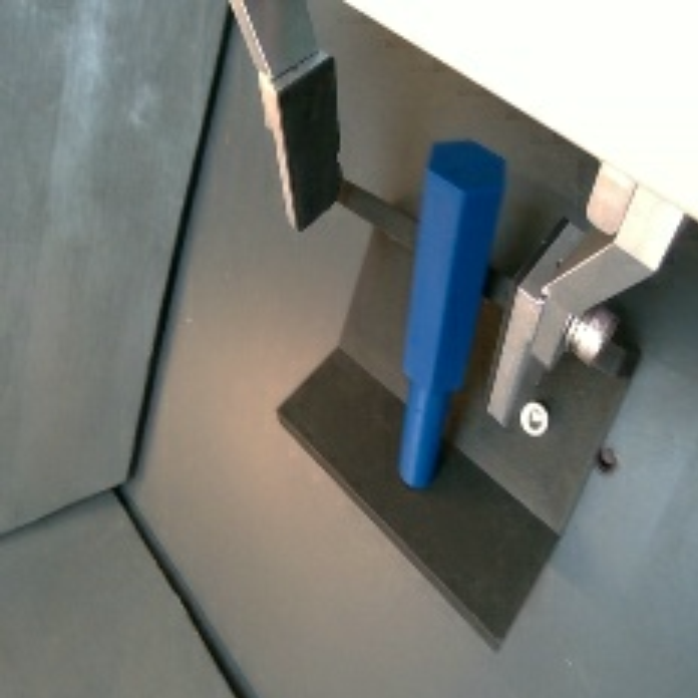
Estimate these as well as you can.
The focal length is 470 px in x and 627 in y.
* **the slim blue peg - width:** 19 mm
